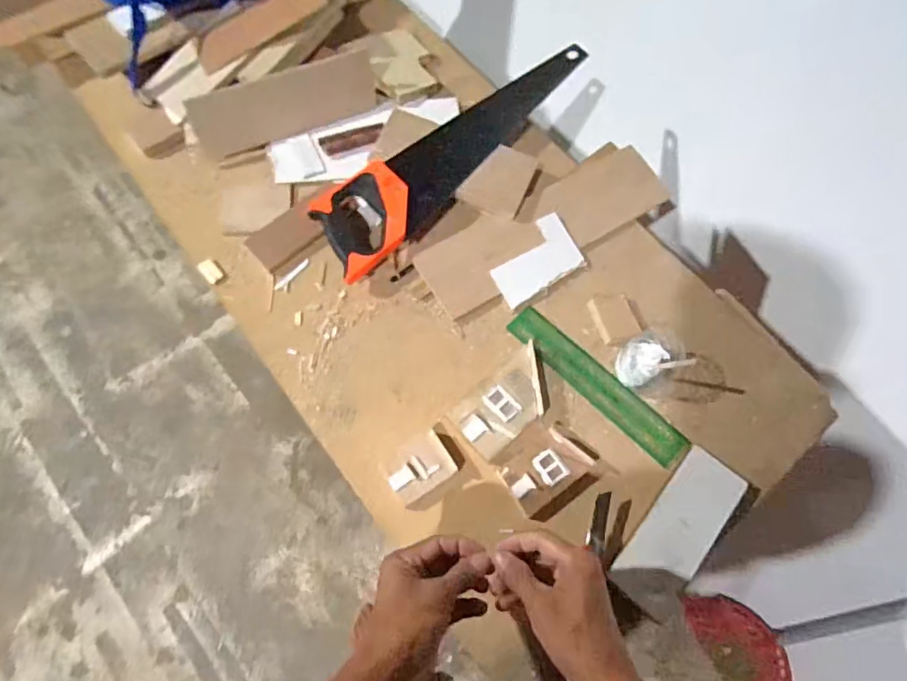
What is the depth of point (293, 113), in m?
0.751
